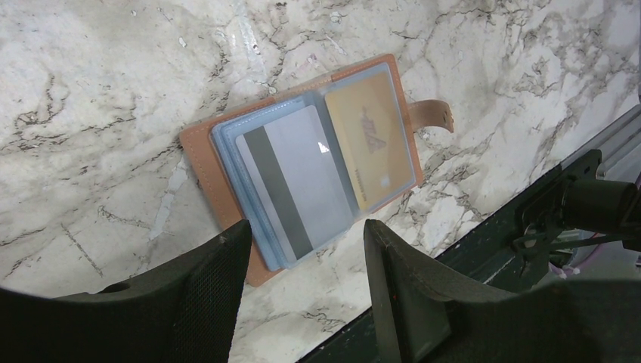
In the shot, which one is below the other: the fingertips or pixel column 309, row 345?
Pixel column 309, row 345.
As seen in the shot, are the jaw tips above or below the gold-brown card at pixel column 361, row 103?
Below.
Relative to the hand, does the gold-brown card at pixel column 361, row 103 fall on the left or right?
Right.
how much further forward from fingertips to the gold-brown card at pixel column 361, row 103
About 4.0 in.
